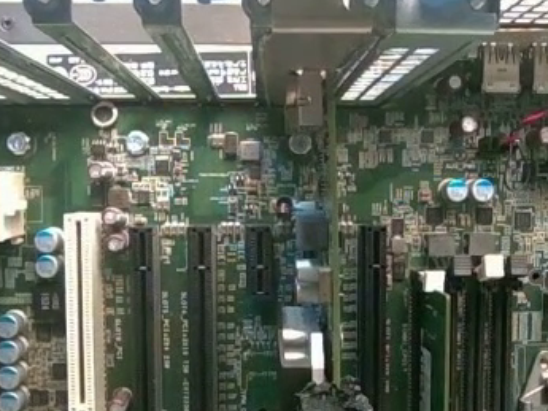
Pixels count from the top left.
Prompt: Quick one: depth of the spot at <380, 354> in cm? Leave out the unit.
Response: 22.4

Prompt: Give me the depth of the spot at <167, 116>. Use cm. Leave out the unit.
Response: 22.6

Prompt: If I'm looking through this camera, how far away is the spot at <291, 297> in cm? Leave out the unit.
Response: 22.7

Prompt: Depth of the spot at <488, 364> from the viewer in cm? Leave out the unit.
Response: 22.7

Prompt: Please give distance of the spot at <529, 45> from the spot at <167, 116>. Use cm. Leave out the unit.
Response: 12.8

